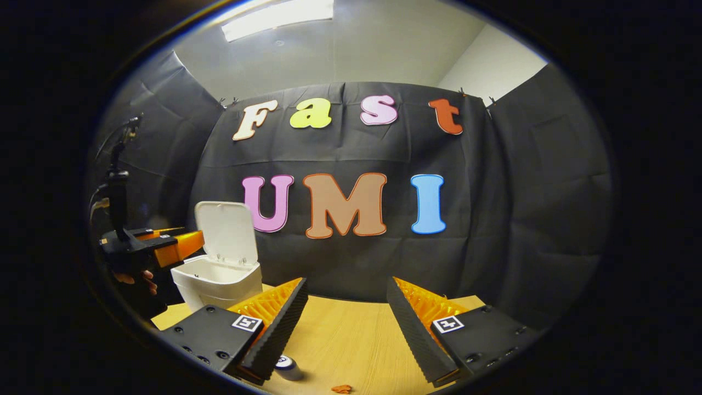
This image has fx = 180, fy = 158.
Is the distance from the camera to the point at (223,132) smaller than the distance from the camera to the point at (367,242)?
no

Guess how far the point at (299,213) is from the lens. (in millimetres) Reply in plain English.
The picture puts the point at (299,213) at a depth of 791 millimetres.

At what distance from the camera does the point at (473,146) appear? (in millimetres) Reply in plain English.
The point at (473,146) appears at a camera distance of 652 millimetres.

Distance of the point at (367,133) from the lens? (in millimetres) Reply in plain English.
From the lens, the point at (367,133) is about 758 millimetres away.

Report the depth value at the point at (453,219). (in millimetres) Reply in plain English.
The point at (453,219) is at a depth of 675 millimetres.

What's the camera's distance to the point at (405,185)? (in millimetres) Reply in plain English.
Looking through the camera, the point at (405,185) is about 720 millimetres away.

